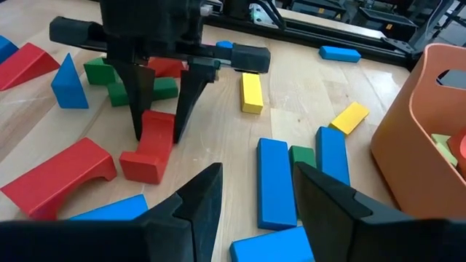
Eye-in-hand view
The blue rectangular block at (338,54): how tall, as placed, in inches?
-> 0.7 in
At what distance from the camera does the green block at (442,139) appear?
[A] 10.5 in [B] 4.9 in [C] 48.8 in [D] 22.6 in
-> A
